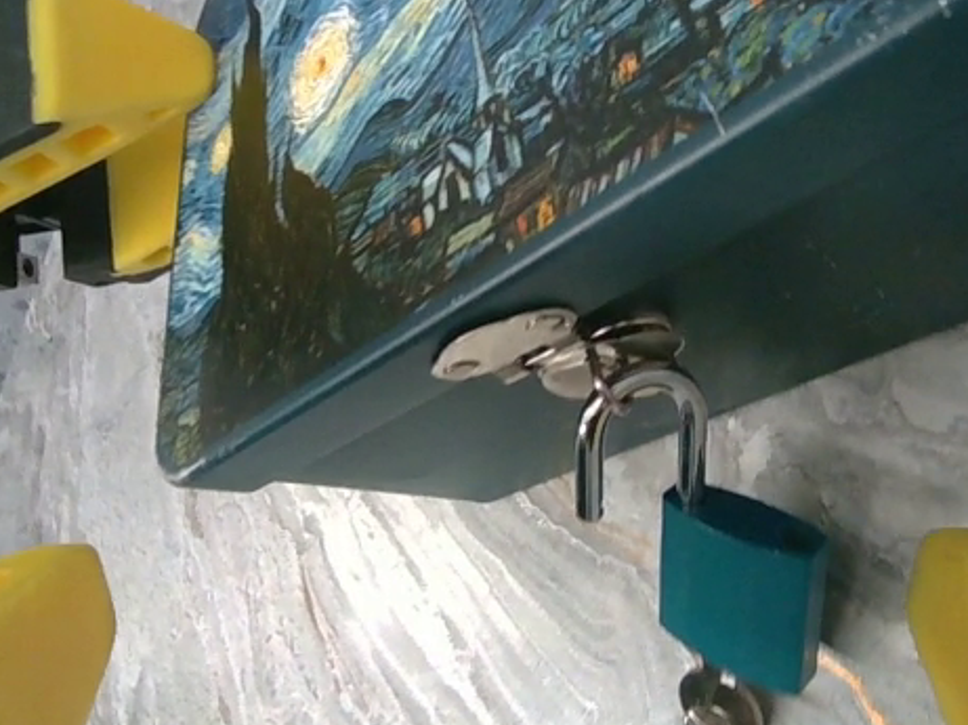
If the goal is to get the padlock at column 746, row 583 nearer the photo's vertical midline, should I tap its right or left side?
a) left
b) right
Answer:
b) right
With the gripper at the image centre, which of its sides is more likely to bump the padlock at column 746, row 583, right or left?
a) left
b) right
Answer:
b) right
